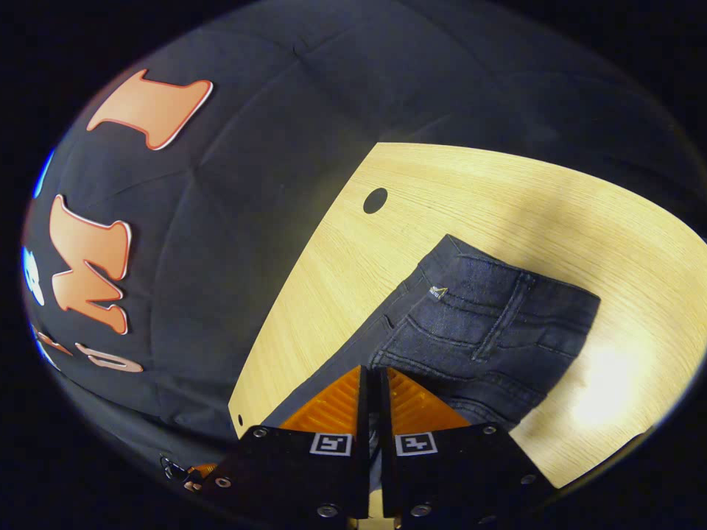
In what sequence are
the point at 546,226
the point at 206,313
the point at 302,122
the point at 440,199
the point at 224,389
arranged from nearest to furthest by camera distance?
1. the point at 546,226
2. the point at 440,199
3. the point at 302,122
4. the point at 206,313
5. the point at 224,389

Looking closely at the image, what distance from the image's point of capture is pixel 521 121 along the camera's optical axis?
0.35m

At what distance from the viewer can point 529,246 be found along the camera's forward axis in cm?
19.2

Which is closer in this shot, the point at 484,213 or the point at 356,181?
the point at 484,213

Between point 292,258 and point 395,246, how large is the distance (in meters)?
0.31

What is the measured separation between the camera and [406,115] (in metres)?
0.47

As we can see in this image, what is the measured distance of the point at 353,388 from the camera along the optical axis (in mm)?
105

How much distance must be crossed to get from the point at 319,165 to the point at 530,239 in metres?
0.44

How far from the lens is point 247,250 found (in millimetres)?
485

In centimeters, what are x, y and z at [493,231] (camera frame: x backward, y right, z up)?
(-23.1, 15.8, 4.4)

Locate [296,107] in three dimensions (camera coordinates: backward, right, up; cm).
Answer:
(-36.8, -12.2, 36.1)

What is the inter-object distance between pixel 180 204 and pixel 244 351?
0.52m

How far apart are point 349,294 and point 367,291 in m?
0.04

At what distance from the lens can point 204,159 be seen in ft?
1.07

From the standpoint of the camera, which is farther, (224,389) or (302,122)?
(224,389)

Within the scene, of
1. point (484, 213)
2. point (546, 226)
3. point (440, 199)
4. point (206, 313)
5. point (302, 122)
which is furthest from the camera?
point (206, 313)

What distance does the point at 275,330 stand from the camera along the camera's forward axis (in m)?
0.55

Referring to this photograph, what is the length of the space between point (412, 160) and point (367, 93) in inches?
9.86

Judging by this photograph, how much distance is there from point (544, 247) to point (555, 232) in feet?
0.08

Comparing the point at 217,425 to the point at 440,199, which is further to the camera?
the point at 217,425

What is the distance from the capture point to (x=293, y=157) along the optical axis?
432 millimetres

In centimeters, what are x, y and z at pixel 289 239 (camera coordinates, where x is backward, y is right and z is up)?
(-53.5, -14.9, 6.7)

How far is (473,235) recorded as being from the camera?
25.0 cm
